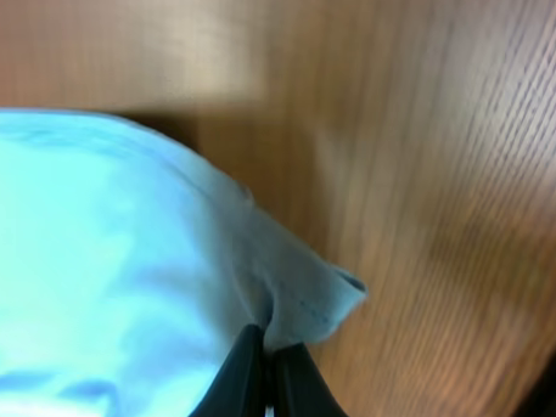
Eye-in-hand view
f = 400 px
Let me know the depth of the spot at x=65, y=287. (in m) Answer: Approximately 0.224 metres
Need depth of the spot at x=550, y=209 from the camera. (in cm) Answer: Approximately 20.3 centimetres
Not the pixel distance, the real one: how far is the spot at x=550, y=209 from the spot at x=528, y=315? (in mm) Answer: Approximately 70 millimetres
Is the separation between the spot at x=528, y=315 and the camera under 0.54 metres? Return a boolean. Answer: True
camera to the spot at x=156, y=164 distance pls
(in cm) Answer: Approximately 19.1 centimetres
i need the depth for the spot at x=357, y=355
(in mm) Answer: Approximately 257 millimetres
